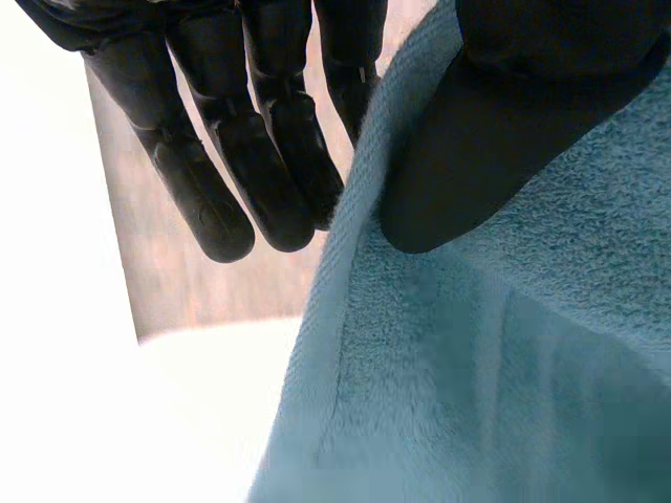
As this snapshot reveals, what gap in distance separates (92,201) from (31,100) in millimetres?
140

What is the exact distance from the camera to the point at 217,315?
0.658 metres

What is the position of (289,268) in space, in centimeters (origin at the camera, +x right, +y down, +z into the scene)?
(-7.4, 2.2, 65.3)

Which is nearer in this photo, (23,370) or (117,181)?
(23,370)

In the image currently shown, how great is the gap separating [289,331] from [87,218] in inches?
12.99

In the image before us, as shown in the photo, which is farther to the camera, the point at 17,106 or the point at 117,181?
the point at 117,181

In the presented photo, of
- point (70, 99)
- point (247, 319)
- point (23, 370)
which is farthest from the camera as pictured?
point (247, 319)

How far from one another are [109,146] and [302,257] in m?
0.327

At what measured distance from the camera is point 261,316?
664 millimetres

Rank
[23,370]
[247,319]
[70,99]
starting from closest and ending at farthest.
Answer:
[23,370], [70,99], [247,319]

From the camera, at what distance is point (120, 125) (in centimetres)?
59.4

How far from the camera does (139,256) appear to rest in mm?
632

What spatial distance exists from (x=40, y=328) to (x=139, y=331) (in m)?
0.234

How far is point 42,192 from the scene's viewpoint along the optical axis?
45.1 cm

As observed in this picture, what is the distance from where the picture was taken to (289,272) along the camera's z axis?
2.147ft

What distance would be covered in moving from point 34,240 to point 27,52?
0.232 m

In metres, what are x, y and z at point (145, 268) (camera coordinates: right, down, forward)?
(-0.297, 0.021, 0.636)

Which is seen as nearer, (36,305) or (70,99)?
(36,305)

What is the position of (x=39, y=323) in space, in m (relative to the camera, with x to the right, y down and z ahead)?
(-0.306, 0.070, 0.420)

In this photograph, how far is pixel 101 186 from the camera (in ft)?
1.914

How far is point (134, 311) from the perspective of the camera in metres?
0.645

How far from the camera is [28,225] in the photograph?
423 millimetres

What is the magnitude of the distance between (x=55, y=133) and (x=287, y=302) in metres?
0.384
